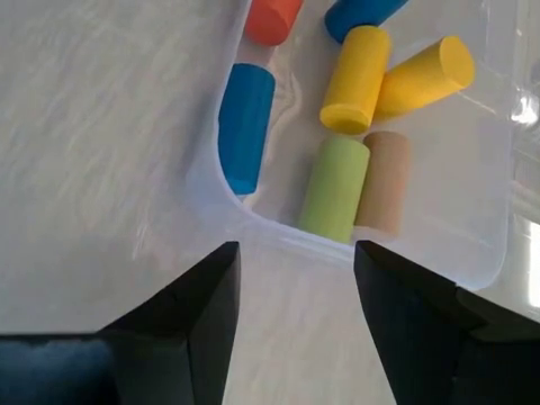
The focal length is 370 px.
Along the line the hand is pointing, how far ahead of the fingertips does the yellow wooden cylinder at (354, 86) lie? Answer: 12.2 cm
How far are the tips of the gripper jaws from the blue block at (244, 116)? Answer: 9.1 cm
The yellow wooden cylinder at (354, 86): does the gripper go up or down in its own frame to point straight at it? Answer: Up
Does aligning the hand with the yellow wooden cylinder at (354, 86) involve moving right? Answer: Yes
